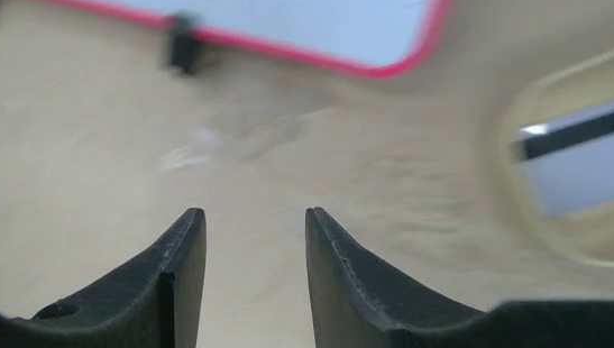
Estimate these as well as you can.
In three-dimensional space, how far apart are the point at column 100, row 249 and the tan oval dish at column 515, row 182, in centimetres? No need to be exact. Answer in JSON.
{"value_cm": 25}
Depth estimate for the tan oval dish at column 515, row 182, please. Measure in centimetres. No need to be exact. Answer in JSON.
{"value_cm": 30}
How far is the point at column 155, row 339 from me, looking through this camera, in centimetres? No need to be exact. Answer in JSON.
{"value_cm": 8}
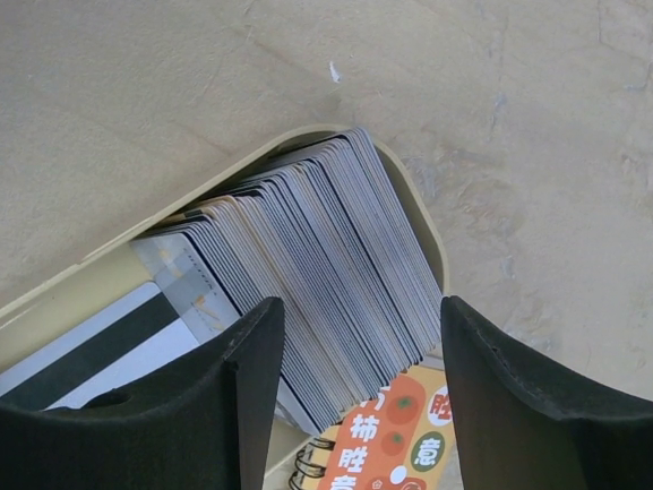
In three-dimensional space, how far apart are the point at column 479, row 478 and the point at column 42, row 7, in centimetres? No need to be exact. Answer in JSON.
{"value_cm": 19}
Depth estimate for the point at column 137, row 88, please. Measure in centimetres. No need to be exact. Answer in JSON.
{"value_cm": 18}
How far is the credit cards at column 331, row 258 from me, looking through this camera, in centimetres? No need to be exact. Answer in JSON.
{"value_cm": 16}
